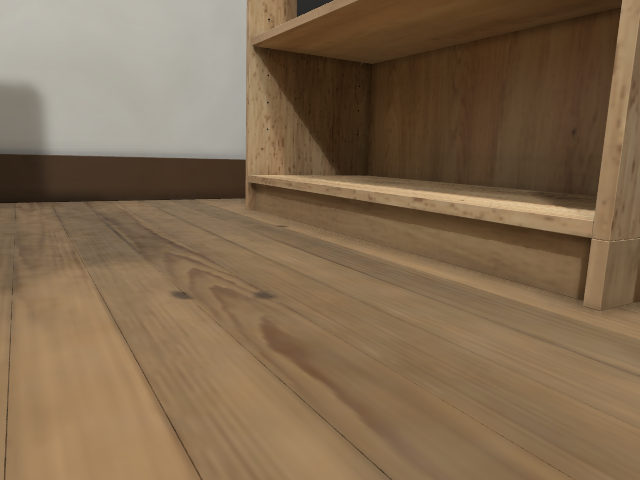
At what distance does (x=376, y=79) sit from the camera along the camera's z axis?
1333mm

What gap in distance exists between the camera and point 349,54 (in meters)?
1.226

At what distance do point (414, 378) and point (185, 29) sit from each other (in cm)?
133.3

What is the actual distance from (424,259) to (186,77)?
1006 millimetres

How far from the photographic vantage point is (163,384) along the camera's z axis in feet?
1.001

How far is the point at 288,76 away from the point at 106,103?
499 mm

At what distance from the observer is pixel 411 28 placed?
95.9 centimetres

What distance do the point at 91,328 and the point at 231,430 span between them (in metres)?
0.197

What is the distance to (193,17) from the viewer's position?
138.8 cm

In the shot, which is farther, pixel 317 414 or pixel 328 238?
pixel 328 238

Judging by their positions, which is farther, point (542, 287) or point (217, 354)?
point (542, 287)

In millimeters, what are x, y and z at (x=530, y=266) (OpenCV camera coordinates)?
(244, 31, 571)

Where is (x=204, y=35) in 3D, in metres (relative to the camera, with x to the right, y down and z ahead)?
(-0.331, -0.587, 1.411)

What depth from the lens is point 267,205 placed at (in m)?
1.174

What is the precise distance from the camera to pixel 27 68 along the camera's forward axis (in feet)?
3.959

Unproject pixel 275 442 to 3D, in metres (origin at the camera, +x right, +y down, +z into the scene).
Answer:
(-0.022, 0.102, 0.248)

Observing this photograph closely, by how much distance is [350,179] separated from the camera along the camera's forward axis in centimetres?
114.4

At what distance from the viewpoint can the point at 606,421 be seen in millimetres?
278

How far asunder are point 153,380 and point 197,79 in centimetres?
126.6

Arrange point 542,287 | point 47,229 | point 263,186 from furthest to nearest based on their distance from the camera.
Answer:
point 263,186
point 47,229
point 542,287

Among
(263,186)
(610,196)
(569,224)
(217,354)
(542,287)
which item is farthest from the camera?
(263,186)

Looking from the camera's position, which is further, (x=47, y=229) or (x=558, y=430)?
(x=47, y=229)

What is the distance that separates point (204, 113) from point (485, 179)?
0.837 metres
